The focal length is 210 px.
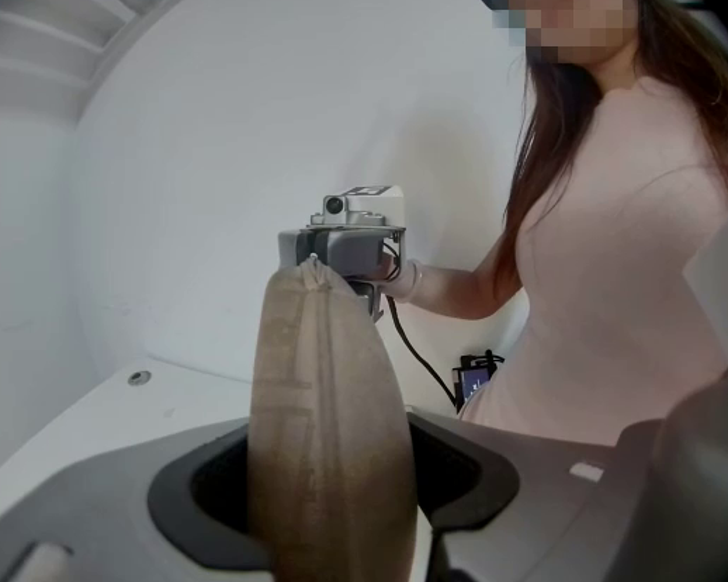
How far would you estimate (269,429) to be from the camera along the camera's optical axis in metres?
0.055

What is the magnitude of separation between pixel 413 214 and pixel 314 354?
1.254 ft

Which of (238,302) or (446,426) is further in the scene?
(238,302)

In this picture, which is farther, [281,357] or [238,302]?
[238,302]

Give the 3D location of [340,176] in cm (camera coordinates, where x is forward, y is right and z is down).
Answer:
(37.6, -4.0, -21.6)

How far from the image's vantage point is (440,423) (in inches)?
2.73

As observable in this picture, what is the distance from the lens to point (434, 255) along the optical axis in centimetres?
40.9

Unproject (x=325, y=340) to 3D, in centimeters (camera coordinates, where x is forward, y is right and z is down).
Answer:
(7.4, -1.4, 1.8)

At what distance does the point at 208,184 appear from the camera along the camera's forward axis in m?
0.362

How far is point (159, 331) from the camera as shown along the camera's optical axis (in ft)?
1.376

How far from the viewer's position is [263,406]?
0.196 feet

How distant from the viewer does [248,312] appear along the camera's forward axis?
1.373ft

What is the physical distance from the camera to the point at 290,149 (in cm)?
36.1

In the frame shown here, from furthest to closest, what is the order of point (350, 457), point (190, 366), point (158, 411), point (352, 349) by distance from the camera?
1. point (190, 366)
2. point (158, 411)
3. point (352, 349)
4. point (350, 457)

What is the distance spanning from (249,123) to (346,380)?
1.707 feet

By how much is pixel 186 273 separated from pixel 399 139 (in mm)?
539

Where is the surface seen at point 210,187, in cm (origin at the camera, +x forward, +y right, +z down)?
(36.4, -31.8, -23.0)

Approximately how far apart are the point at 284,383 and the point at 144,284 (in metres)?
0.646

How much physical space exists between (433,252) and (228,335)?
0.484 metres

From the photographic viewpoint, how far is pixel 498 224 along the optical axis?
15.80 inches

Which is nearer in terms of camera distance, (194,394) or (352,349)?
(352,349)

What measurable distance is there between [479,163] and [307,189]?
0.346 metres

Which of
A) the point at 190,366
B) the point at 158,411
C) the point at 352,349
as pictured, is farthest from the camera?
the point at 190,366
